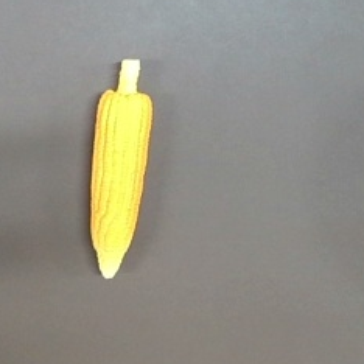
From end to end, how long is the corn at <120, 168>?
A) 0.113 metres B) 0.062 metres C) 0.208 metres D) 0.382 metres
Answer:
C)
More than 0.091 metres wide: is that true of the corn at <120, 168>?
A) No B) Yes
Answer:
A)
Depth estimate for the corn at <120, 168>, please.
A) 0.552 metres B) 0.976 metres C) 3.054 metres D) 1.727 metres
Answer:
A)
